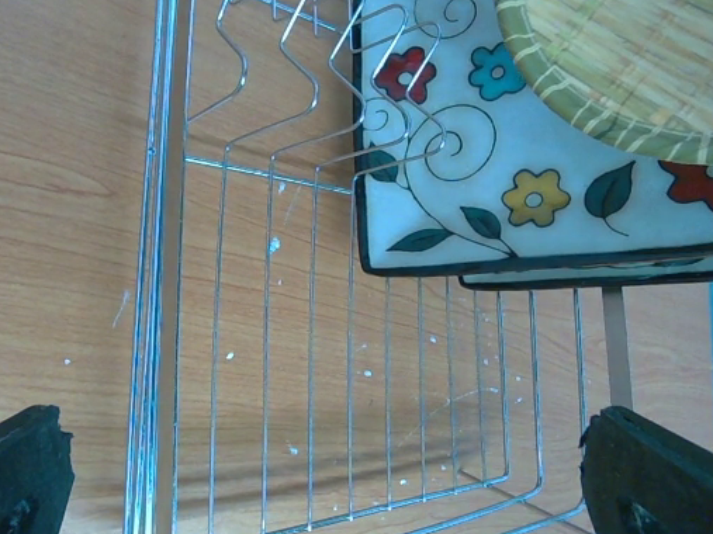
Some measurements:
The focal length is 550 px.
Measured from the camera, is the rack seen at (328, 412) closer or farther than the tan woven plate seen at (637, 4)? Farther.
Direction in the image for moving the tan woven plate seen at (637, 4) to the rack seen at (328, 412)? Answer up or down. Down.
Tell me: does a rightward step of the gripper take it toward the tan woven plate seen at (637, 4)? True or false? True.
Does the floral plate seen at (481, 187) have to shift right or left so it's in the horizontal middle of the photo? Left.
